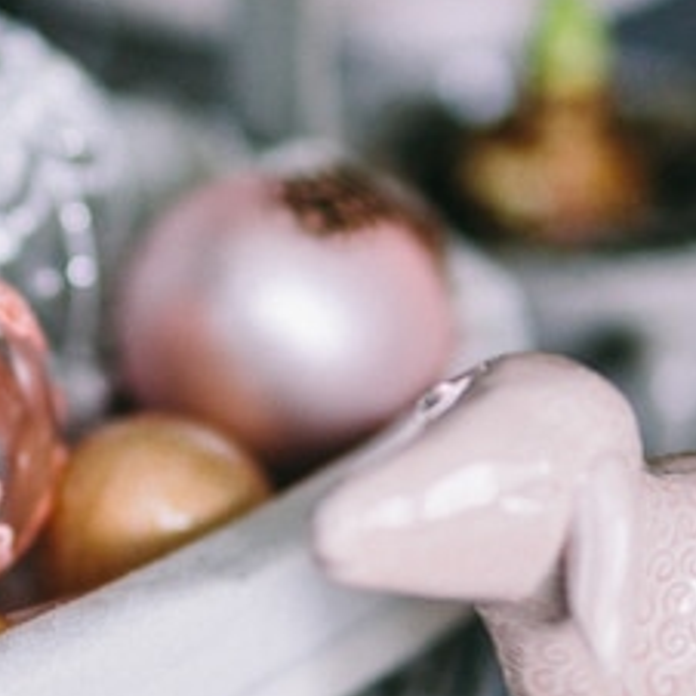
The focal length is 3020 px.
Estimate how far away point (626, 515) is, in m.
0.505
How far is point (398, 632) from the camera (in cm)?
57.6
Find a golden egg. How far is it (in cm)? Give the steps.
Pixel: (143, 497)
Edge pixels: (38, 565), (238, 445)
Size in pixels = sqrt((238 - 38)**2 + (565 - 445)**2) = 233 px
True size ~ 4.5 cm
Depth = focal length * true size / size in pixels = 3020 * 4.5 / 233 = 58.3 cm
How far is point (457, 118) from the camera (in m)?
0.783
